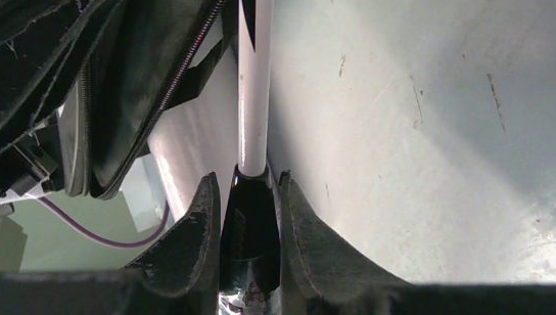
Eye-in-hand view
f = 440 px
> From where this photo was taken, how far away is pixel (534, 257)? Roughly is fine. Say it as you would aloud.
five inches
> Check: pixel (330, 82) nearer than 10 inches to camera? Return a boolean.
true
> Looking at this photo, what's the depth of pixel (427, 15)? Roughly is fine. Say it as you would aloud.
five inches
